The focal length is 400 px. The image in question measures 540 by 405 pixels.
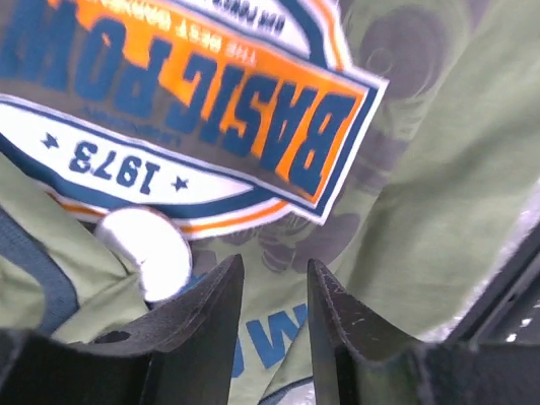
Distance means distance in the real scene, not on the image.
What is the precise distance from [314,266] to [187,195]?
64 mm

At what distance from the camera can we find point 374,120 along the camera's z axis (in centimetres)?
15.9

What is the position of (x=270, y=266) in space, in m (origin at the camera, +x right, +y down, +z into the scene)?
(0.000, 0.028, 0.175)

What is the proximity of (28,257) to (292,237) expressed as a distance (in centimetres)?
10.8

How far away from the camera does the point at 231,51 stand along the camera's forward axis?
0.153 meters

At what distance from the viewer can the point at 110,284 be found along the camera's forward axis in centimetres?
17.1

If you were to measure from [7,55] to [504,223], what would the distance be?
20.7cm

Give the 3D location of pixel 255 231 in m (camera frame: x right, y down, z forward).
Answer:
(-0.006, 0.013, 0.174)

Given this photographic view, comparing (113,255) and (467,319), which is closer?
(113,255)

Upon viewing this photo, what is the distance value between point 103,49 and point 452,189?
149 millimetres

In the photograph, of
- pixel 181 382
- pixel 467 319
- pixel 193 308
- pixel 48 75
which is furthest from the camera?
pixel 467 319

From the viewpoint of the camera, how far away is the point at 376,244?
170mm

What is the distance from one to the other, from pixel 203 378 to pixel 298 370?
0.326ft

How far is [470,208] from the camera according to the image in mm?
167

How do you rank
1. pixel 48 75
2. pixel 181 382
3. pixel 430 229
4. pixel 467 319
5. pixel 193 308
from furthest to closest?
pixel 467 319 > pixel 430 229 > pixel 48 75 > pixel 193 308 > pixel 181 382

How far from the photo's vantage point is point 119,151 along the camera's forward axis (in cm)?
15.8

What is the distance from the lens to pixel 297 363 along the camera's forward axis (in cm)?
17.9

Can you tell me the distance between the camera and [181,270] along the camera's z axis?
6.62 inches

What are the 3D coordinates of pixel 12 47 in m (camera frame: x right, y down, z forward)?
(-0.088, -0.053, 0.142)

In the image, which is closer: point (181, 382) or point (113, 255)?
point (181, 382)

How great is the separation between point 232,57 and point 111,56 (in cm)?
4.4

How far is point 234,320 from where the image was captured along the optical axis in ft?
0.461
